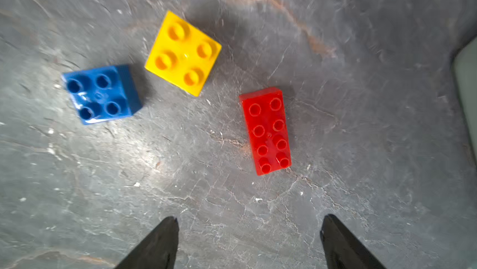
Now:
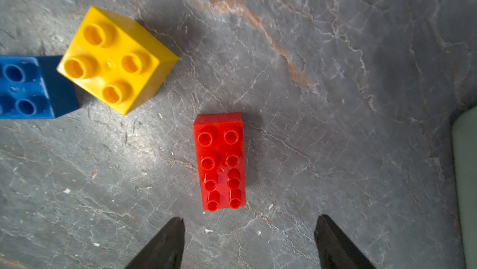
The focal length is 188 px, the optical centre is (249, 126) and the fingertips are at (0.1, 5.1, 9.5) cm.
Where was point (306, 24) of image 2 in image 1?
out of view
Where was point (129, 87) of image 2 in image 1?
[201, 72]
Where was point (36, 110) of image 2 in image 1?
[120, 109]
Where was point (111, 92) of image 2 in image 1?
[188, 78]
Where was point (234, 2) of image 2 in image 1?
out of view
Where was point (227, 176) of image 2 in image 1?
[275, 140]
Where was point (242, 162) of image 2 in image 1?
[285, 126]
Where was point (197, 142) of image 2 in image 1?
[248, 113]
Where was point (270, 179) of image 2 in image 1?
[305, 141]
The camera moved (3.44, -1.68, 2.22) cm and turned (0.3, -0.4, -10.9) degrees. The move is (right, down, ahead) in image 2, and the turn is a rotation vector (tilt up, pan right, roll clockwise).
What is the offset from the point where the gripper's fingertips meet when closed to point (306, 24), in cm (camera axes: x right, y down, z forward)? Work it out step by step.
In image 1: out of view, so can't triangulate
Depth by eye ≈ 12.4 cm
Right of the camera ≈ 3.8 cm
Down from the camera ≈ -6.3 cm
From the fingertips = (right, down, depth) - fingertips = (3.8, -6.3, 12.4) - (0.1, 5.1, 9.5) = (3.7, -11.4, 2.9) cm
Would closing now pinch that exact spot? no
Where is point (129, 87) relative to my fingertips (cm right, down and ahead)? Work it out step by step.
In image 1: (201, 72)
Lens distortion: small
With the camera's turn undone = (201, 72) rotated by (-0.3, 0.4, 10.9) degrees = (213, 65)
Parallax in x = 213 - 129 = 84 px
Pixels from centre = 213 - 249 = -36 px
Depth = (focal length * move right - pixels from centre * move ahead) / parallax = (188 * 3.44 - (-36) * 2.22) / 84 = (646.72 - (-79.92)) / 84 = 726.64 / 84 = 8.7 cm
Right of the camera = (x - centre x) * depth / focal length = (129 - 249) * 8.7 / 188 = -5.6 cm
Down from the camera = (y - centre y) * depth / focal length = (87 - 126) * 8.7 / 188 = -1.8 cm
From the fingertips = (right, down, depth) - fingertips = (-5.6, -1.8, 8.7) - (0.1, 5.1, 9.5) = (-5.7, -6.9, -0.8) cm
Would closing now pinch that exact spot? no
